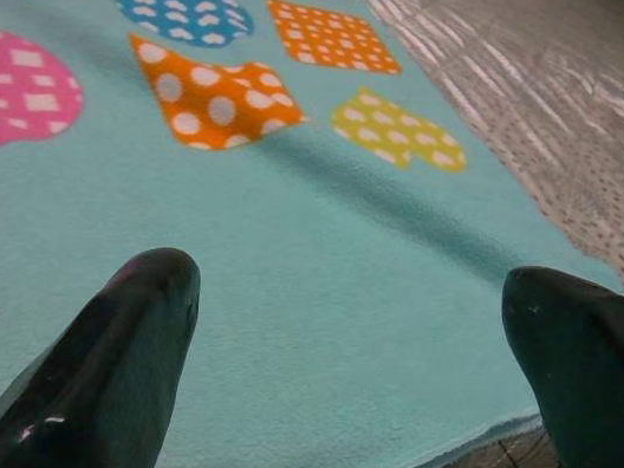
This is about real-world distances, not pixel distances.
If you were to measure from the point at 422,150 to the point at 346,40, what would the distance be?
19.6cm

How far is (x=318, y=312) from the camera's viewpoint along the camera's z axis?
256 mm

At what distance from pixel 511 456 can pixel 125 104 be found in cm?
32.7

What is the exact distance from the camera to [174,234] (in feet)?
0.862

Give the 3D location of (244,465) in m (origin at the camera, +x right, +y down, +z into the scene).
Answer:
(-0.028, 0.094, 0.192)

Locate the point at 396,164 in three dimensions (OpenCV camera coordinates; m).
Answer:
(0.069, -0.056, 0.390)

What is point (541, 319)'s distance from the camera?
0.281 feet

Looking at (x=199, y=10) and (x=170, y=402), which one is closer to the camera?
(x=170, y=402)

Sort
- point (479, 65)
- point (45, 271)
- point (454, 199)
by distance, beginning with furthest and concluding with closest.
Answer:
point (479, 65)
point (454, 199)
point (45, 271)

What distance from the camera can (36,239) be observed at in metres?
0.233

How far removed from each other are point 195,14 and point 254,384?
15.02 inches

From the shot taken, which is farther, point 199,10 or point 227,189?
point 199,10

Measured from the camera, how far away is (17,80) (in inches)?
12.32

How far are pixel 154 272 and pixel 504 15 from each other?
961 millimetres

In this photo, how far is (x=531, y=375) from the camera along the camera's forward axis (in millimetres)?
91

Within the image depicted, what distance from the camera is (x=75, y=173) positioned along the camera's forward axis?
0.272 m

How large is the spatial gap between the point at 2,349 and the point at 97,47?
261 millimetres

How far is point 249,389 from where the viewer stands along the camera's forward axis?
213 millimetres

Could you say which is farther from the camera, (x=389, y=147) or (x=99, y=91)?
(x=389, y=147)

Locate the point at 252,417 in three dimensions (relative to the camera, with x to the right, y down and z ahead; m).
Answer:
(-0.026, 0.079, 0.205)

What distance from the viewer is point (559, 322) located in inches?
3.14

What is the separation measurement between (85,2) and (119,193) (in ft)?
0.770

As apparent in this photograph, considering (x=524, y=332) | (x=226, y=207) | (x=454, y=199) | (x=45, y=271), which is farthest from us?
(x=454, y=199)
